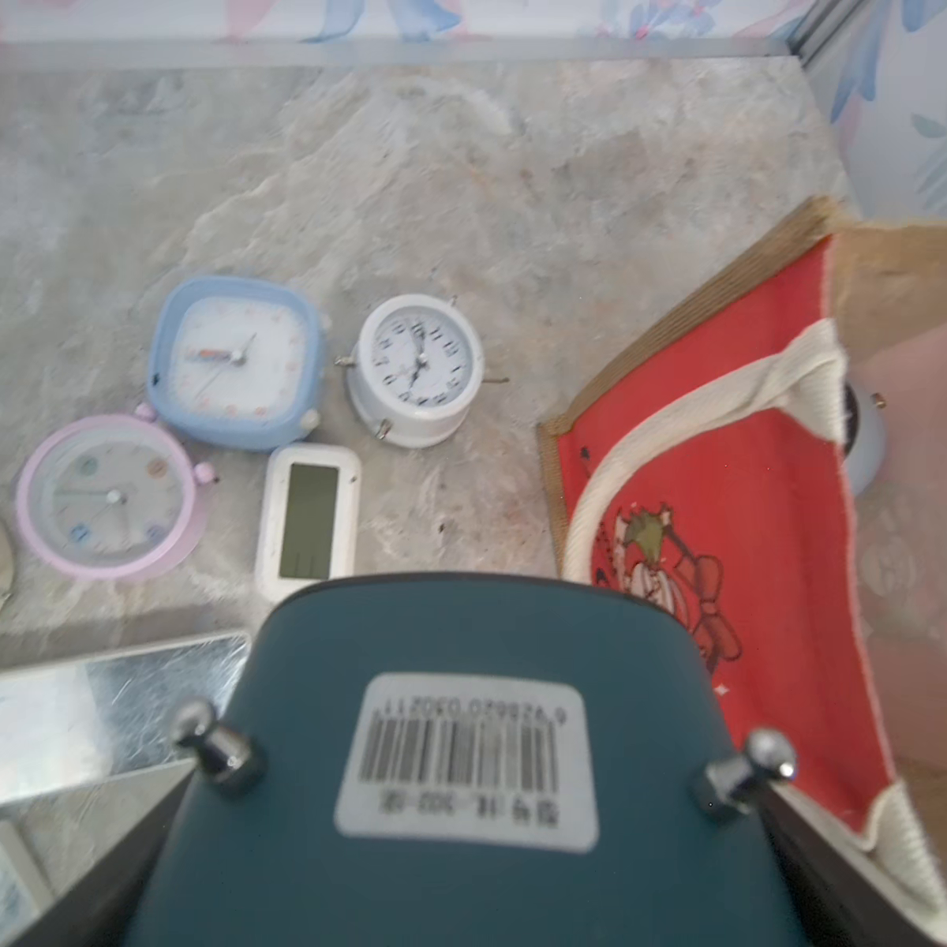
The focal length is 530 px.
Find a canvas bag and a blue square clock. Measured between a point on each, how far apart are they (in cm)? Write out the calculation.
Canvas bag: pixel (694, 484), depth ≈ 24.0 cm
Blue square clock: pixel (237, 353), depth ≈ 31.0 cm
Offset in the image plane ≈ 25.0 cm
Depth offset = 31.0 - 24.0 = 7.0 cm
Distance = √(offset in the image plane² + depth offset²) = √(25.0² + 7.0²) = 26.0 cm
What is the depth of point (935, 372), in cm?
29.4
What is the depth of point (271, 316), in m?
0.324
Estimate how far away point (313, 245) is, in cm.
37.7
